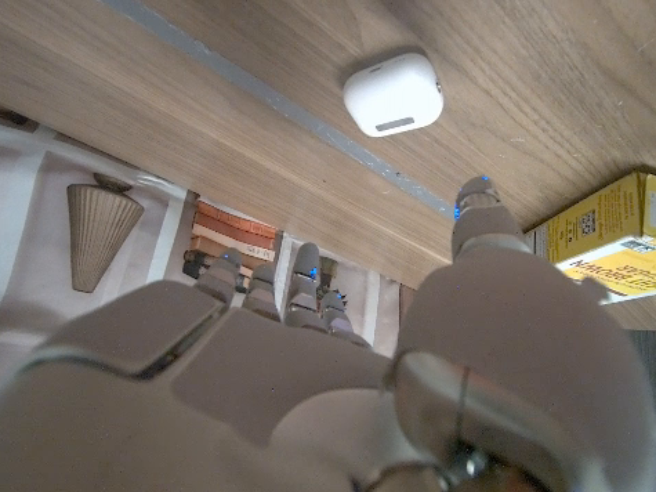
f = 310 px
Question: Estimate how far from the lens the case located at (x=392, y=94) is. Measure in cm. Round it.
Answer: 18 cm

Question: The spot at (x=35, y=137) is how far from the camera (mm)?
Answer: 386 mm

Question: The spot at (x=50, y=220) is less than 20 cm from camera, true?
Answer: Nope

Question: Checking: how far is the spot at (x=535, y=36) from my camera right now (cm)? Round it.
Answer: 15 cm

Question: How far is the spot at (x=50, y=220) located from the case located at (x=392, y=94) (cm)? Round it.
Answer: 42 cm

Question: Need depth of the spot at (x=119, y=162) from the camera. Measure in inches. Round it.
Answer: 17 in

